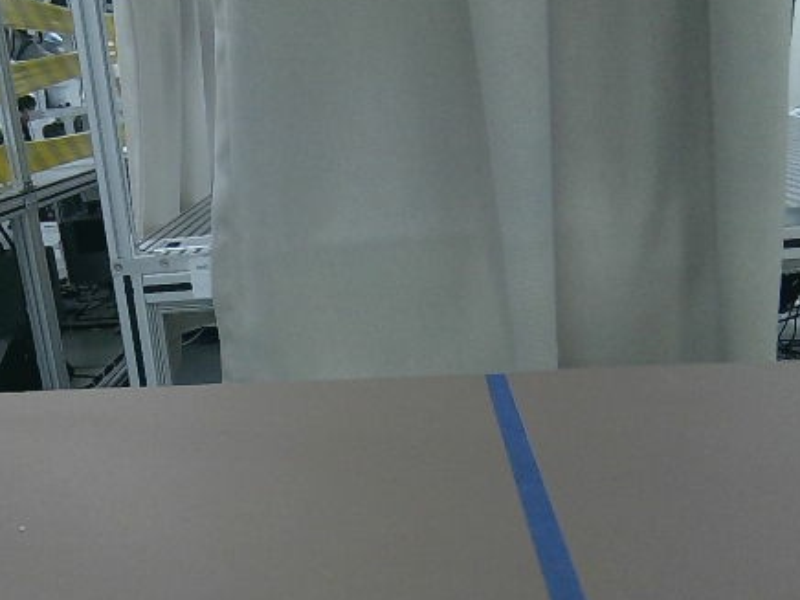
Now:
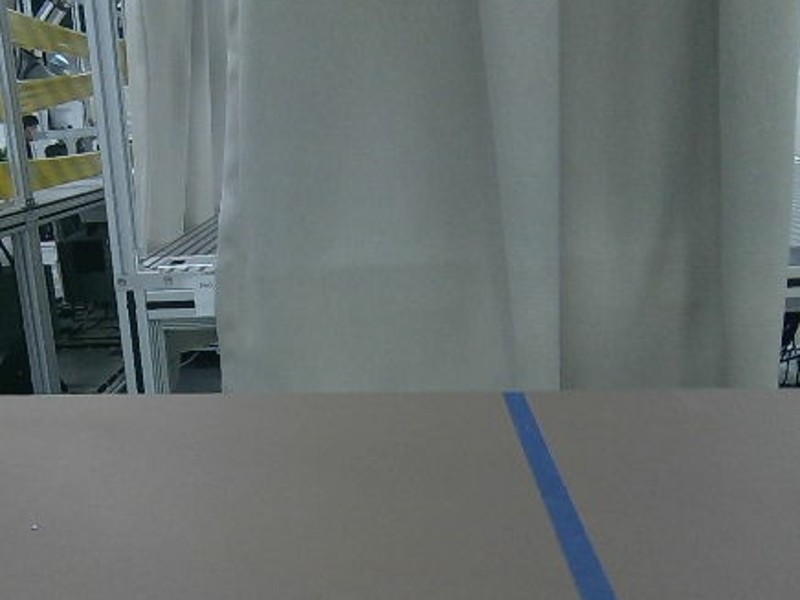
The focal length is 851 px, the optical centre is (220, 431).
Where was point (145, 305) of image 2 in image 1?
[143, 289]
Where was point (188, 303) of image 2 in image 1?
[185, 286]
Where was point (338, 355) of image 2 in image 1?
[336, 332]
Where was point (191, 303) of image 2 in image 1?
[188, 285]
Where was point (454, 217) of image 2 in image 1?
[447, 190]
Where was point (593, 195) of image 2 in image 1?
[587, 162]
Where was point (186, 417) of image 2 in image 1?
[173, 410]
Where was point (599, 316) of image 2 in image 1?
[595, 284]
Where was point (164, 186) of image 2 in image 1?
[158, 167]
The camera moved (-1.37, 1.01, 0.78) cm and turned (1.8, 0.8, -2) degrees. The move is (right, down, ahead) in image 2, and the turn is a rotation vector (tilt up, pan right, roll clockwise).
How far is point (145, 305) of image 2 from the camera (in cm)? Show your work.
Match in image 1: (143, 289)
Lens distortion: small
With the camera's turn undone = (143, 289) rotated by (-1.8, -0.8, 2) degrees = (136, 313)
Shift in x = 136 - 145 = -9 px, too small to triangulate
Estimated depth ≈ 109.3 cm
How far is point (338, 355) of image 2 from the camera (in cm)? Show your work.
Match in image 1: (336, 332)
Lens distortion: small
With the camera's turn undone = (336, 332) rotated by (-1.8, -0.8, 2) degrees = (326, 363)
Shift in x = 326 - 338 = -12 px
Pixels from centre = 326 - 220 = 106 px
Depth = (focal length * move right - pixels from centre * move ahead) / shift = (851 * (-1.37) - 106 * 0.78) / (-12) = (-1165.87 - 82.68) / (-12) = -1248.55 / (-12) = 104.0 cm
